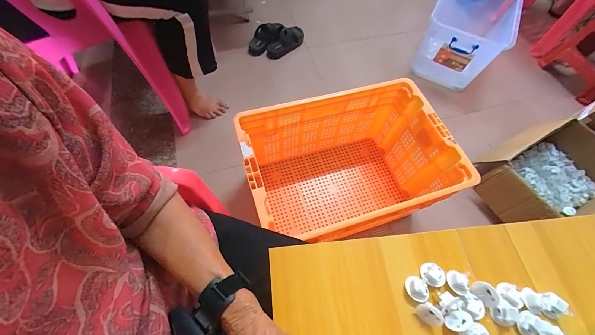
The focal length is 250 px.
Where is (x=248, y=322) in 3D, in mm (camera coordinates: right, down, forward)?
(-54, 170, 280)

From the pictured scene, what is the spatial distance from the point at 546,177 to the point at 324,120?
3.040 ft

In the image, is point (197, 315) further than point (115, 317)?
Yes

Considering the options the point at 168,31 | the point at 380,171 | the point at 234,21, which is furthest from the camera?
the point at 234,21

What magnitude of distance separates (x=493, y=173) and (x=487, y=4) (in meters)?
0.987

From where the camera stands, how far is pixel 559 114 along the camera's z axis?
115.2 centimetres

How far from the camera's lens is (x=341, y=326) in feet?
1.132

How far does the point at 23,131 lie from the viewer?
163 mm

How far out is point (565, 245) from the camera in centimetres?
39.3

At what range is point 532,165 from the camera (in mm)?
1028

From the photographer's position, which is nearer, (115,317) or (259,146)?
(115,317)

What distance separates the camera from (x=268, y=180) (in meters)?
0.976

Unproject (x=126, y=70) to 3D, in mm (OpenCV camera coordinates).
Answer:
(-779, -440, 1158)

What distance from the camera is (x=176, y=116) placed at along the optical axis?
103.2 centimetres

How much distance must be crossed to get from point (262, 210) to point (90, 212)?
1.340 ft

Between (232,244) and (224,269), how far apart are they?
12.7 centimetres

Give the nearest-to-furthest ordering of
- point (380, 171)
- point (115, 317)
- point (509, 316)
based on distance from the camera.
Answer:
1. point (115, 317)
2. point (509, 316)
3. point (380, 171)

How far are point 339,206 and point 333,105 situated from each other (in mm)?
369

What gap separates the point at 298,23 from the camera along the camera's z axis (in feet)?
4.646

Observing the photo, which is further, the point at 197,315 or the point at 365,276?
the point at 365,276

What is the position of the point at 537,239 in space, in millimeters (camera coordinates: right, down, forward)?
(381, 114, 405)

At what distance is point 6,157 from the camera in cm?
17.0

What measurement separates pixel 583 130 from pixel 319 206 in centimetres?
105.8
